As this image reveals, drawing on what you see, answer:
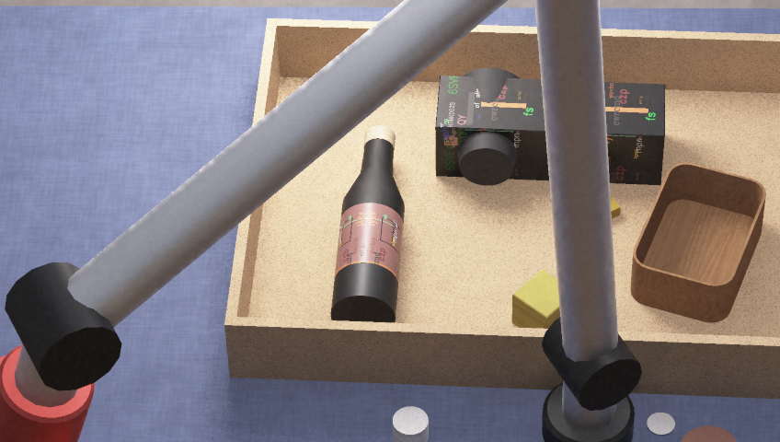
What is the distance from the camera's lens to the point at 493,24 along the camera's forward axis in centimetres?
278.3

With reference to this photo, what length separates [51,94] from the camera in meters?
2.73

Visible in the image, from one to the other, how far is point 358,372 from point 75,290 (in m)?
0.60

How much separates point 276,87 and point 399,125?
0.13 metres

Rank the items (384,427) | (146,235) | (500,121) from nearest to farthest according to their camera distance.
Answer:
(146,235)
(384,427)
(500,121)

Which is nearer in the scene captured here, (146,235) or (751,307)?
(146,235)

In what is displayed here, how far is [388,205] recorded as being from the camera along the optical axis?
253.6 cm

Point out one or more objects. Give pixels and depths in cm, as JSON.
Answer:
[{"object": "cylinder", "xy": [410, 424], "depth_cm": 240.5}, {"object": "bottle", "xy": [370, 238], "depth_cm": 250.3}]

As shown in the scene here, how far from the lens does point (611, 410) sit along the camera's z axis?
2375 mm

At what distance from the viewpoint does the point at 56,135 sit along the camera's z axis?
8.819ft

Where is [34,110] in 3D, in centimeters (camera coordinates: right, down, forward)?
(-35.9, -11.1, 271.2)

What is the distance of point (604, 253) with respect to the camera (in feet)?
7.24

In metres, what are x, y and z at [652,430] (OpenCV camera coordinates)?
(0.237, 0.188, 2.421)

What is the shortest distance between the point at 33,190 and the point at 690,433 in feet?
2.31

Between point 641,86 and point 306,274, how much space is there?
37.7 cm

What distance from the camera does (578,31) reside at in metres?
2.00

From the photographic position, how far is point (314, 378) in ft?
8.10

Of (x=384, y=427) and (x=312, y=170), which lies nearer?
(x=384, y=427)
